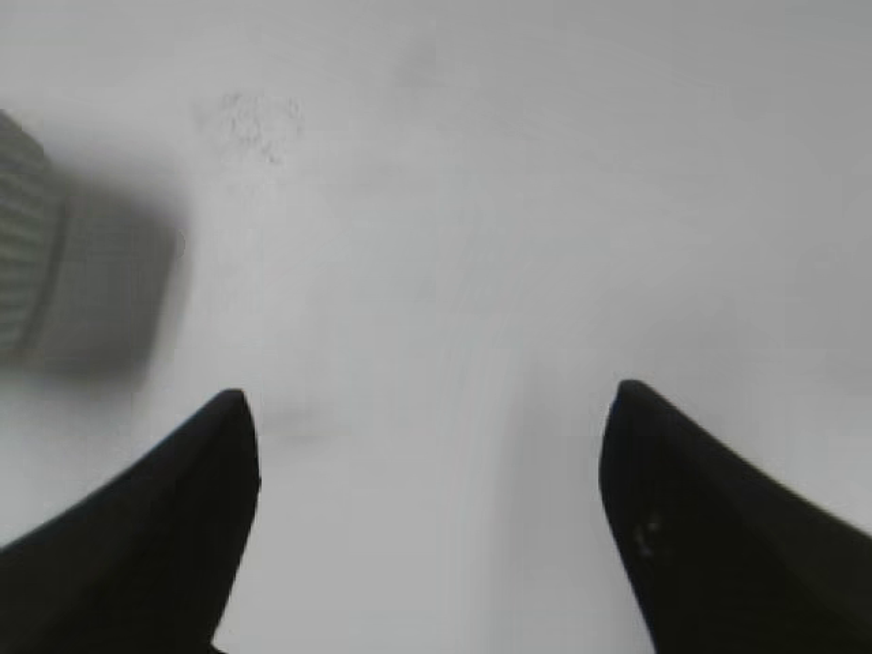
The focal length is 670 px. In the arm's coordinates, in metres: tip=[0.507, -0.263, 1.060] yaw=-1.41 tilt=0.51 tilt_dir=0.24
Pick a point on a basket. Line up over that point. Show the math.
Basket: pixel (26, 245)
Where the gripper would land: (444, 383)
Offset right in the image ≈ -0.204 m
Offset up in the image ≈ 0.073 m
Image right, in the arm's axes = (cos(yaw), sin(yaw)) = (cos(-1.41), sin(-1.41)) = (0.160, -0.987)
Image up, in the arm's axes = (-sin(yaw), cos(yaw)) = (0.987, 0.160)
Move = offset right × image right + offset up × image up = -0.204 × (0.160, -0.987) + 0.073 × (0.987, 0.160) = (0.039, 0.213) m
New position = tip + move = (0.507, -0.263) + (0.039, 0.213) = (0.546, -0.050) m
Distance to move = √(0.039² + 0.213²) = 0.217 m
Lined up to begin with (within 0.02 m)? 0.217 ≥ 0.02, so no
